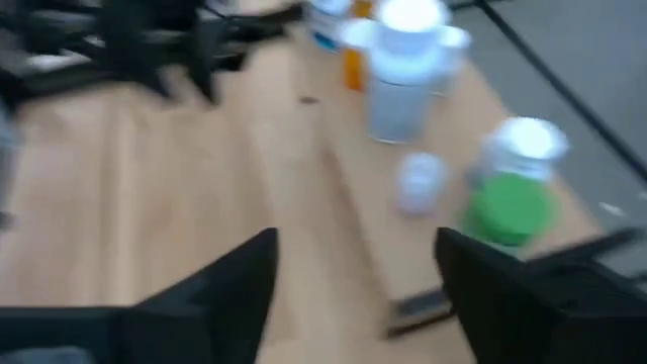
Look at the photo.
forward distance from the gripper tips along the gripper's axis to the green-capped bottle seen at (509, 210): 0.10 metres
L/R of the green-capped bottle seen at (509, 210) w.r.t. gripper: right
